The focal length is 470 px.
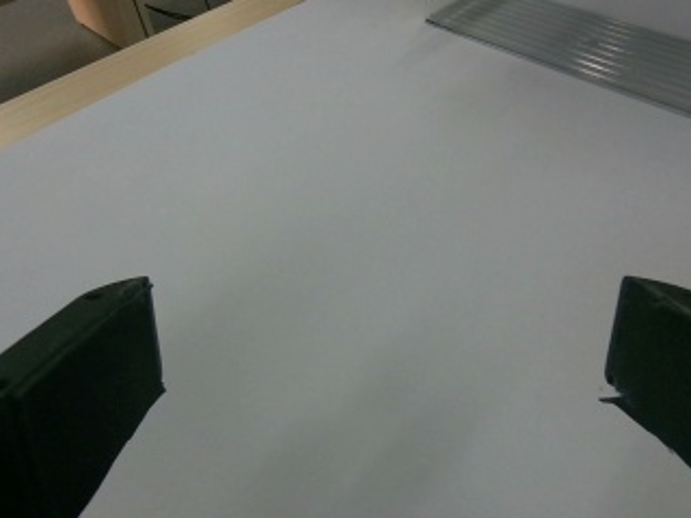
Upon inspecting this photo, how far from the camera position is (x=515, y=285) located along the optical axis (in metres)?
0.225

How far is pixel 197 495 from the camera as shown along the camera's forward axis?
0.171 m

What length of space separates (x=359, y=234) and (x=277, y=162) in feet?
0.252

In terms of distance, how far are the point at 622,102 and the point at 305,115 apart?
0.705 feet

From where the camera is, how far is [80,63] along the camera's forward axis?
1.686 m

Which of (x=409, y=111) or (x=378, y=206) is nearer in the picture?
(x=378, y=206)

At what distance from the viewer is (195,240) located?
249 mm

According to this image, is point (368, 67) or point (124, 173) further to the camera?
point (368, 67)

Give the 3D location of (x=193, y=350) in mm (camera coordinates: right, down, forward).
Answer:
(-68, 41, 209)

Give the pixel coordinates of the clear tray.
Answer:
(633, 59)

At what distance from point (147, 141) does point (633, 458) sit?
31.0cm

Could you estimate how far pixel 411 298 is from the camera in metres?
0.222

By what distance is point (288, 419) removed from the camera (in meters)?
0.188

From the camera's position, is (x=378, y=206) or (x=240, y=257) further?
(x=378, y=206)

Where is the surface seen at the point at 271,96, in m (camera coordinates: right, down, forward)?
(-0.053, -0.116, 0.332)

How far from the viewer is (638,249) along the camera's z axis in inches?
9.33

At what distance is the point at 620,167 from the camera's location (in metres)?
0.275

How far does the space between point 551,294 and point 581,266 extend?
0.083 feet
